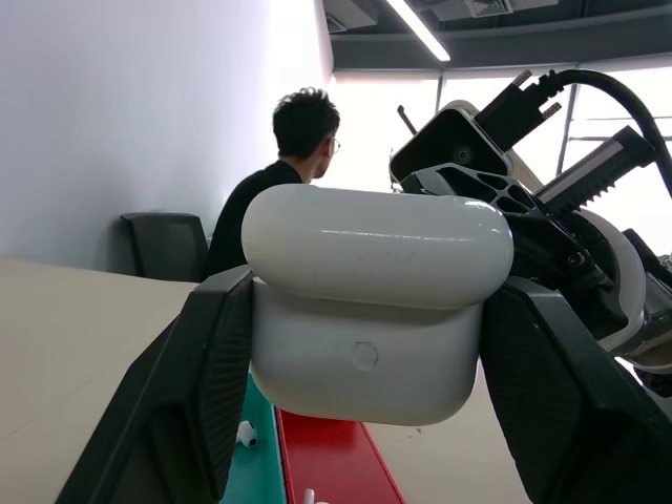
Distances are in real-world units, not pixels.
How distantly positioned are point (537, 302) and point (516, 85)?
0.131 meters

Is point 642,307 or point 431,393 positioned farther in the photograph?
point 642,307

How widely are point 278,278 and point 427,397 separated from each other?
40 millimetres

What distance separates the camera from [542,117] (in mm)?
169

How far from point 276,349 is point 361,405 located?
0.071 feet

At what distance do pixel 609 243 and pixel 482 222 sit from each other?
0.370 feet

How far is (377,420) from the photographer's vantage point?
3.50 inches

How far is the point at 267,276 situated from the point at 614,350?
0.162 m

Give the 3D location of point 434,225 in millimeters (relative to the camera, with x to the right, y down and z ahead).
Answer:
(19, -5, 77)

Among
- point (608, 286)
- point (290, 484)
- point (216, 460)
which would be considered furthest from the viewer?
point (290, 484)

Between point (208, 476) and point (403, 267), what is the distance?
0.048 m

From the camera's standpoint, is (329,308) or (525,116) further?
(525,116)

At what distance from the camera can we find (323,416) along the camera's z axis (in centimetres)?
9.2

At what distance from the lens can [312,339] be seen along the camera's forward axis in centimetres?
8.6

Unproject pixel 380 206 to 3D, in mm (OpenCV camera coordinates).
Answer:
(9, -9, 80)

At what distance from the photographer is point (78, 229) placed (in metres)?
0.848

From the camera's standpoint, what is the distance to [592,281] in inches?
5.52

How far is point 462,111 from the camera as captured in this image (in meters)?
0.176

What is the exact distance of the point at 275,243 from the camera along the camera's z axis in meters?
0.077

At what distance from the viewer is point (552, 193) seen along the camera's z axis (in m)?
0.151

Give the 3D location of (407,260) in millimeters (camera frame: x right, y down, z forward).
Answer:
(13, 1, 75)

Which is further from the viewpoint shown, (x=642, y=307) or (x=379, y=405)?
(x=642, y=307)

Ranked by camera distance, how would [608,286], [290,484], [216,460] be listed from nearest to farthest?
[216,460]
[608,286]
[290,484]
